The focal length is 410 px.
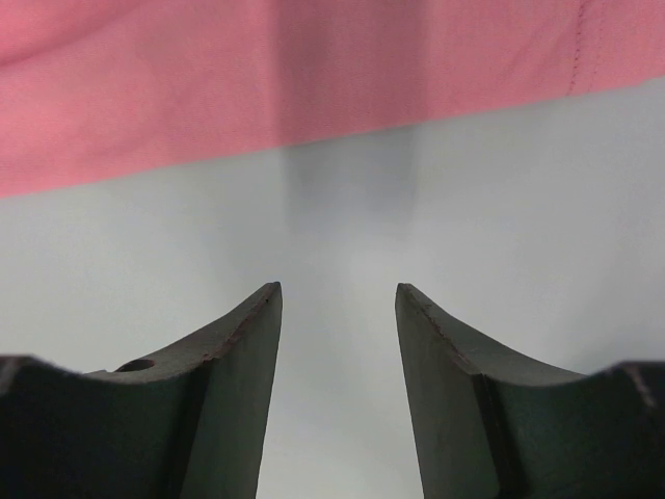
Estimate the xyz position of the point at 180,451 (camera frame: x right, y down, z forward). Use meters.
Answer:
(-0.023, 0.033, 0.063)

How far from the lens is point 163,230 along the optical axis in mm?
203

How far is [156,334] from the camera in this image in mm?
244

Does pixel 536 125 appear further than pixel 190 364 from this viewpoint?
Yes

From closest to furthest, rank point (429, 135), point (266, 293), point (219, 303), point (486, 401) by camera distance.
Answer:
point (486, 401)
point (266, 293)
point (429, 135)
point (219, 303)

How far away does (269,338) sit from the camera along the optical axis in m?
0.127

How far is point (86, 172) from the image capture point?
0.615 ft

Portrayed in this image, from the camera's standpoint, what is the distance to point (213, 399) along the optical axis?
7.4cm

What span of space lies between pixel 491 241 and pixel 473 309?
42 millimetres

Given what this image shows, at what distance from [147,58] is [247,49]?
4.1 centimetres

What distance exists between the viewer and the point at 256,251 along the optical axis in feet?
0.672

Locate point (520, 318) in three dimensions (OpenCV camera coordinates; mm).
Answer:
(104, 40, 213)

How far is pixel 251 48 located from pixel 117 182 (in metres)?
0.092

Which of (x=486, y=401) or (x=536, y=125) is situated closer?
(x=486, y=401)

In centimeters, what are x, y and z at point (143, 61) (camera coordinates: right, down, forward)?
(-7.1, -7.1, 15.9)

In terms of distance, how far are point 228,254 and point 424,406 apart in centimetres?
13.4

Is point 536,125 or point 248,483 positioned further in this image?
point 536,125

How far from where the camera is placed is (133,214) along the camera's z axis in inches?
7.86

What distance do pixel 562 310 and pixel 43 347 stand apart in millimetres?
312

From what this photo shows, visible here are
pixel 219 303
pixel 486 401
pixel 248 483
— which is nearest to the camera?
pixel 486 401

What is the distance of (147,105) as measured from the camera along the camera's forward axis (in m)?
0.168

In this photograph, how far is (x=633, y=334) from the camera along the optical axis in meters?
0.212

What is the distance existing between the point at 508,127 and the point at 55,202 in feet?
0.697
